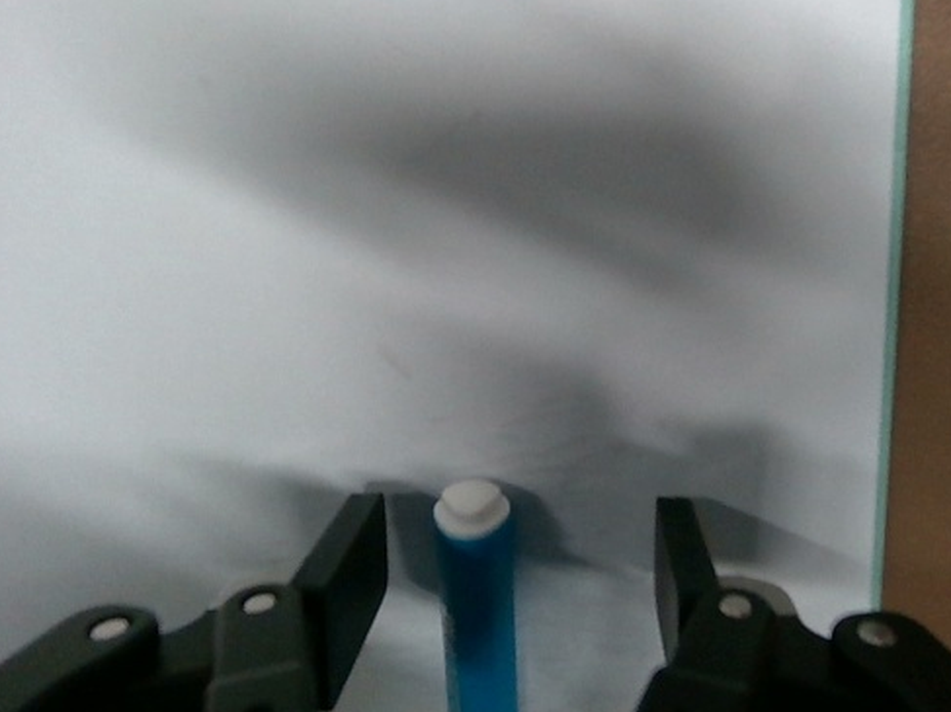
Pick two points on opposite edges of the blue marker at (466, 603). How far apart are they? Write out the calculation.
Physical size ≈ 1.5 cm
Opposite edges: (441, 604), (513, 603)
Apparent size = √((513 - 441)² + (604 - 603)²) = 72 px
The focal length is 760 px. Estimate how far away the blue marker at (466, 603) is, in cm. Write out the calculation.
Distance = focal length · physical size / apparent size = 760 · 1.5 / 72 = 15.8 cm
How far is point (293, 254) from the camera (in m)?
0.14
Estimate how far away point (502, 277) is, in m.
0.14
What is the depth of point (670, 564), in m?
0.13
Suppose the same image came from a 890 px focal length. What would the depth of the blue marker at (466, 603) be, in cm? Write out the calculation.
Distance = focal length · physical size / apparent size = 890 · 1.5 / 72 = 18.5 cm
